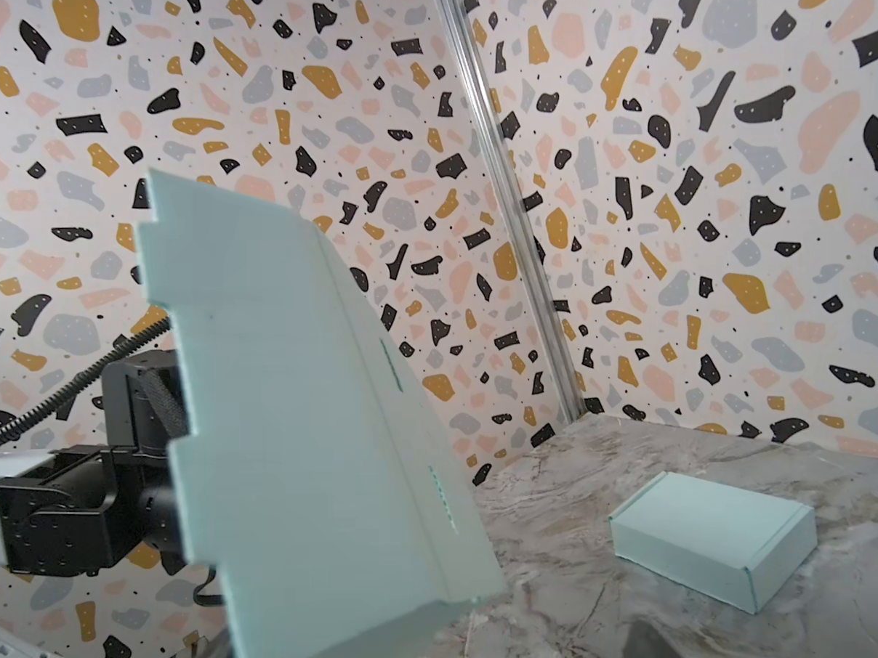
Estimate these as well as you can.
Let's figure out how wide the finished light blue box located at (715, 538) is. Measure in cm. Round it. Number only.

11

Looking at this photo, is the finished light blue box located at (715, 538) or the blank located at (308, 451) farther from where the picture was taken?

finished light blue box

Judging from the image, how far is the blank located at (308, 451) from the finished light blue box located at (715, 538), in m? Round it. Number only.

0.48

